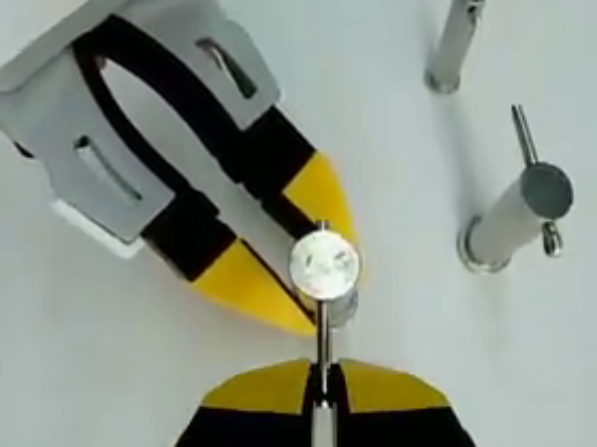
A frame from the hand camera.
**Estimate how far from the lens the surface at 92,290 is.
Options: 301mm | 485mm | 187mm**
187mm

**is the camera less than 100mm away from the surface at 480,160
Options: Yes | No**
No

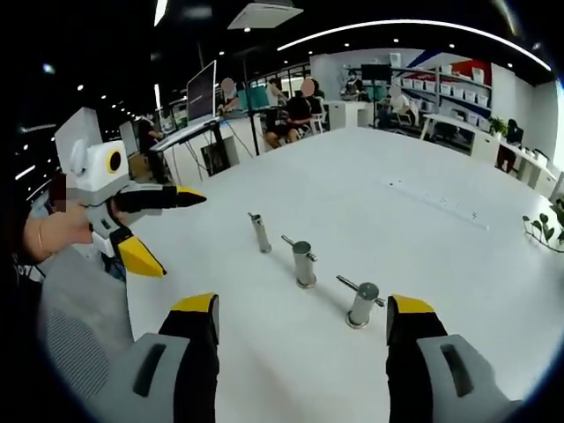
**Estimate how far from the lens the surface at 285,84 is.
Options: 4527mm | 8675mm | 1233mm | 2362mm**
4527mm

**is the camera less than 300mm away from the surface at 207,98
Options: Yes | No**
No

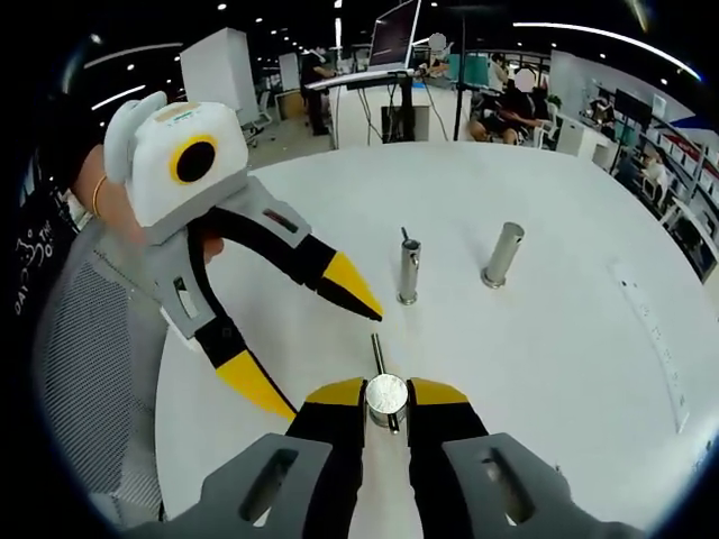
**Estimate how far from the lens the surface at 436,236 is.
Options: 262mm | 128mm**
262mm

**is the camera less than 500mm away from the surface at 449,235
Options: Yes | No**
Yes

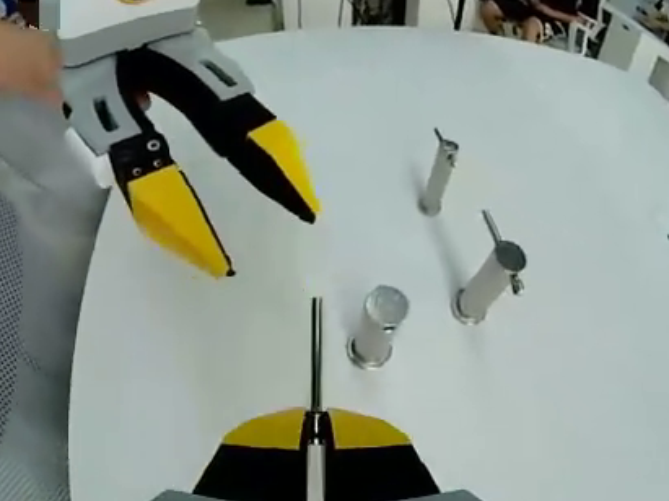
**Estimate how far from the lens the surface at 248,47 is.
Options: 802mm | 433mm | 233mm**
433mm

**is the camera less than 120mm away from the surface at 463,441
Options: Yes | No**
No

